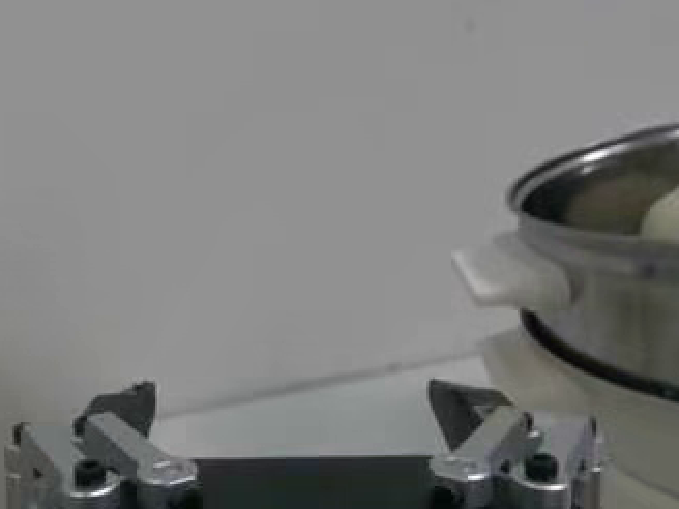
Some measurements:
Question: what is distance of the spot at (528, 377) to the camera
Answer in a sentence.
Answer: In camera coordinates, the spot at (528, 377) has a depth of 378 millimeters.

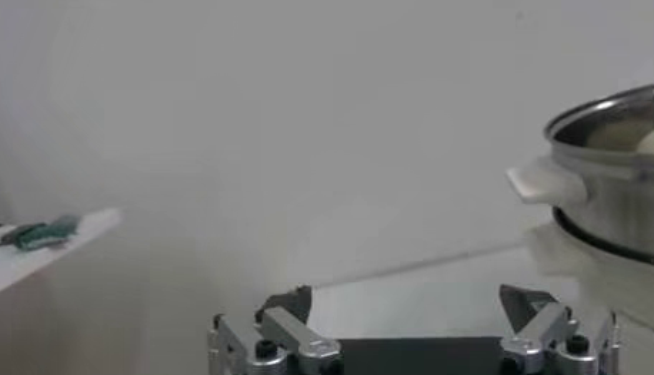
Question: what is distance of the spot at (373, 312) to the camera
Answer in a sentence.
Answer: In camera coordinates, the spot at (373, 312) has a depth of 616 millimeters.

